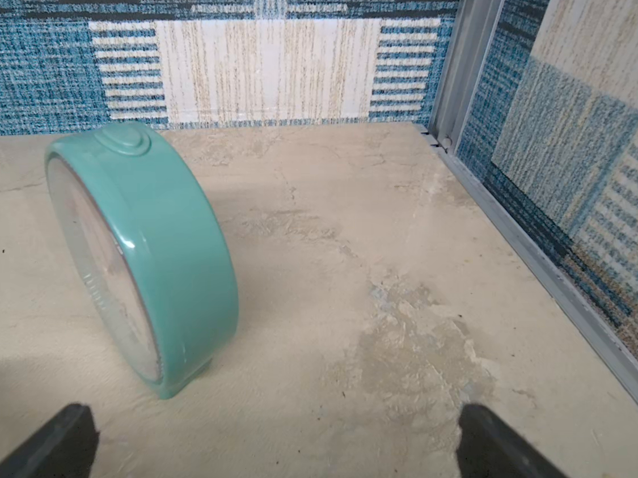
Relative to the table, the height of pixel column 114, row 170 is 13 centimeters.
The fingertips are 11 centimeters off the table.
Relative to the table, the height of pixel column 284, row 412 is 0 centimeters.
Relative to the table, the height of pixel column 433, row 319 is 0 centimeters.
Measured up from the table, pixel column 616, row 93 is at 11 centimeters.
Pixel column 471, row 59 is 7 centimeters above the table.
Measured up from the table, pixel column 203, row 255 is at 10 centimeters.
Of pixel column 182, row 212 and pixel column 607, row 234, pixel column 607, row 234 is lower.
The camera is 21 centimeters above the table.
